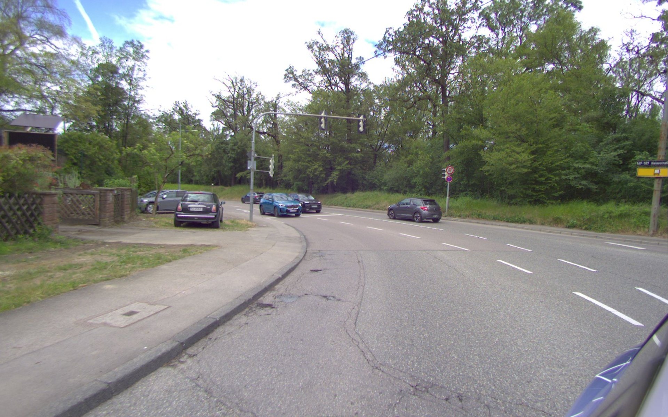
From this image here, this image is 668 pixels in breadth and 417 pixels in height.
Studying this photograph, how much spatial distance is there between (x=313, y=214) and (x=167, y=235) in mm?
15577

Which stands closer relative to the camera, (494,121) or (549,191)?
(549,191)

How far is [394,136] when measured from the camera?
2267 inches

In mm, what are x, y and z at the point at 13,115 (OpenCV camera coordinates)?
(-17043, -4642, 18635)

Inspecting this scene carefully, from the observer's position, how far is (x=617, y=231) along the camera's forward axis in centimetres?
1534

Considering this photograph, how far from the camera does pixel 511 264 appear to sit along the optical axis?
8009mm

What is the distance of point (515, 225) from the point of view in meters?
18.6

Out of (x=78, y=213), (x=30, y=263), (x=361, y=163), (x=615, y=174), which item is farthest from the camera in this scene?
(x=361, y=163)

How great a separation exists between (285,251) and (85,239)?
5.00 metres

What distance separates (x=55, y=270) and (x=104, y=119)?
2776 centimetres

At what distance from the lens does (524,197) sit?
2178 cm

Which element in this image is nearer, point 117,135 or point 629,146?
point 629,146

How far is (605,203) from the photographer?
1758 centimetres

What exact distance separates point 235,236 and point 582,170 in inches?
824

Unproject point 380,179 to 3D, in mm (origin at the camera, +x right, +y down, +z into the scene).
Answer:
(6161, -2864, 41493)

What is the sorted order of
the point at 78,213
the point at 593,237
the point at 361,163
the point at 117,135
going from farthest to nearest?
the point at 361,163
the point at 117,135
the point at 593,237
the point at 78,213

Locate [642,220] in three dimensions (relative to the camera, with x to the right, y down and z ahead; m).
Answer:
(13.78, 0.69, 15.22)

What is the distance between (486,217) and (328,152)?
25063 millimetres

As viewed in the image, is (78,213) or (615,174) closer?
(78,213)

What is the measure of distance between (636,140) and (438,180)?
1547cm

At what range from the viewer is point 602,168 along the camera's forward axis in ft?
64.0

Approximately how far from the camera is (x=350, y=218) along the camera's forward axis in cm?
2203

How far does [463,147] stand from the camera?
28.3 m
